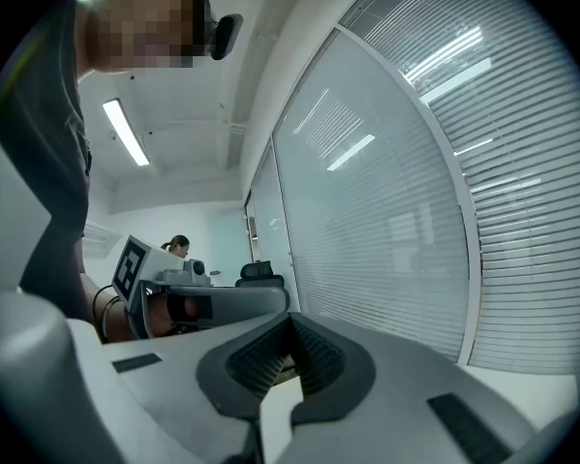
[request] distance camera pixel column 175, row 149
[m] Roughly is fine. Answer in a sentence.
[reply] Pixel column 175, row 149 appears at a camera distance of 2.3 m.
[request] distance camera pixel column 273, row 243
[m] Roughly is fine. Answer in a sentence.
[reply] Pixel column 273, row 243 appears at a camera distance of 1.6 m.
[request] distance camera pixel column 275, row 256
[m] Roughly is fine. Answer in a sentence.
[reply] Pixel column 275, row 256 appears at a camera distance of 1.5 m.
